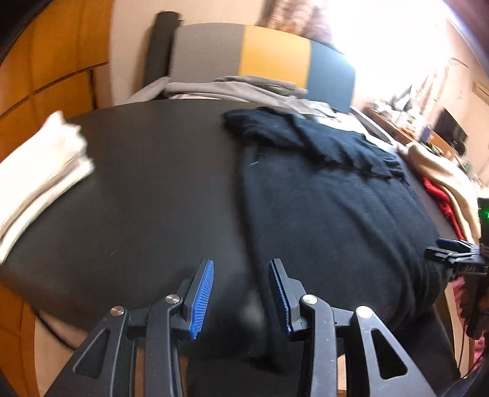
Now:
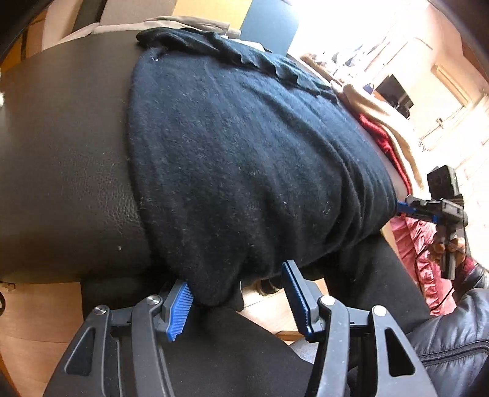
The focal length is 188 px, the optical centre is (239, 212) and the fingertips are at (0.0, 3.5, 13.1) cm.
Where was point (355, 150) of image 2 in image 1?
[418, 242]
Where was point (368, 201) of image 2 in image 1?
[423, 292]
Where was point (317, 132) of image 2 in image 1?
[388, 243]
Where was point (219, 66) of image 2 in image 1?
[307, 165]
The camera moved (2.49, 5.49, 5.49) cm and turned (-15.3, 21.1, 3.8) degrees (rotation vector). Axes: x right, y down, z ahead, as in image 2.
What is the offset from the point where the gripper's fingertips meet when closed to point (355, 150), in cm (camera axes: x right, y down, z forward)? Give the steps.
In image 1: (418, 242)
Lens distortion: too large to triangulate
Depth by eye ≈ 21.6 cm
Right of the camera ≈ 16.1 cm
Down from the camera ≈ -8.7 cm
Offset = (right, down, depth) − fingertips = (16.1, -8.7, 21.6) − (0.0, 3.5, 13.1) = (16.1, -12.2, 8.5) cm
Between the fingers? no
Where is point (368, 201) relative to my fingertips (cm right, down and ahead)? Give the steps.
In image 1: (423, 292)
Lens distortion: too large to triangulate
Depth by eye ≈ 19.1 cm
Right of the camera ≈ 15.7 cm
Down from the camera ≈ -1.4 cm
Offset = (right, down, depth) − fingertips = (15.7, -1.4, 19.1) − (0.0, 3.5, 13.1) = (15.7, -4.9, 6.0) cm
Between the fingers? no
